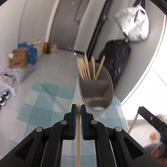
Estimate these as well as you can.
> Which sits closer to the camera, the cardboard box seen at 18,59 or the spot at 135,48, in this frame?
the spot at 135,48
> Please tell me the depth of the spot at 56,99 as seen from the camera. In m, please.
approx. 0.293 metres
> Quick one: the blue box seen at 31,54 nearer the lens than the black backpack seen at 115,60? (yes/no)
no
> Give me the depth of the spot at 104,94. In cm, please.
approx. 25.0 centimetres
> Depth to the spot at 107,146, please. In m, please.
approx. 0.046 metres
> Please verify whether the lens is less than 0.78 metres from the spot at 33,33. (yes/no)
no
